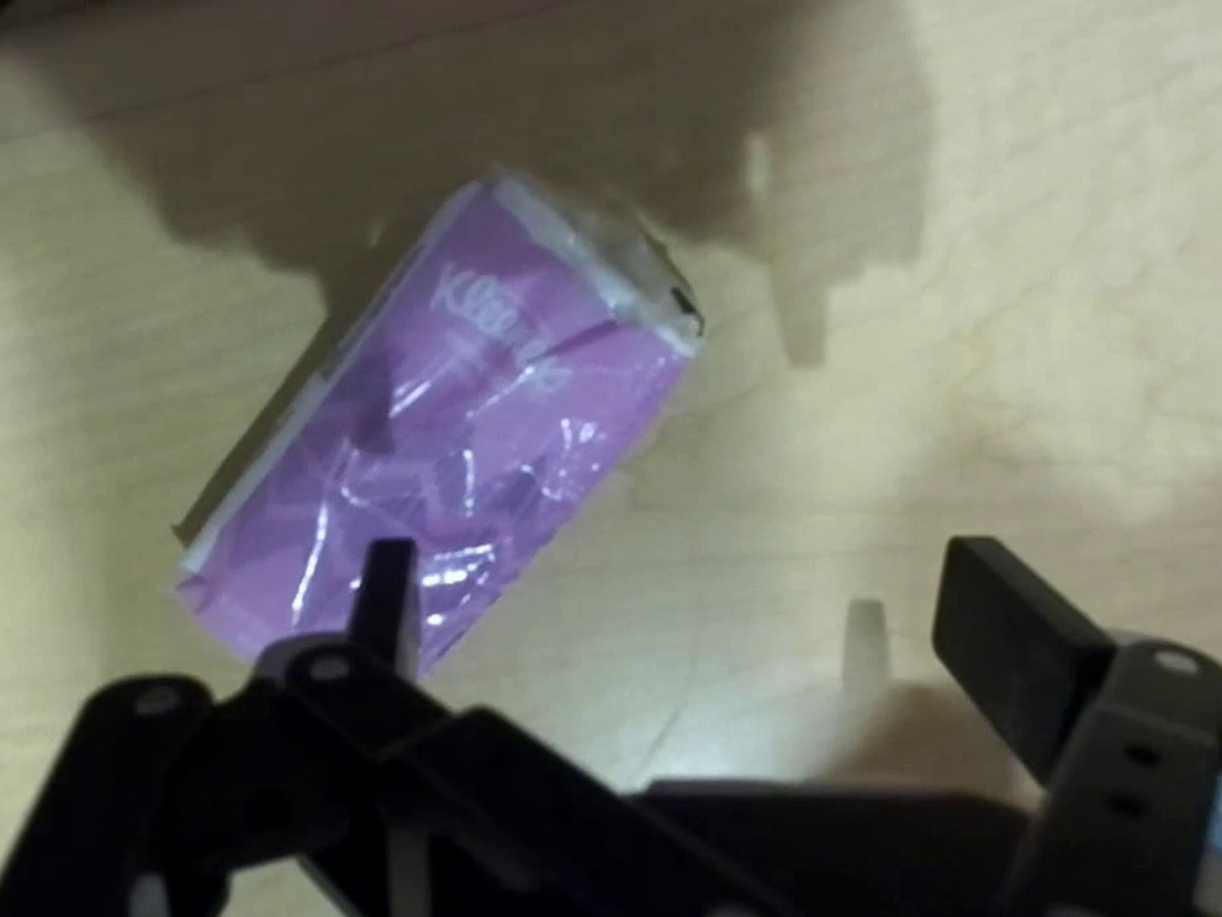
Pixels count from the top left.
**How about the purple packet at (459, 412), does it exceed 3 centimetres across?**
yep

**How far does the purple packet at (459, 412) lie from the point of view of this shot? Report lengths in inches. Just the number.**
7.5

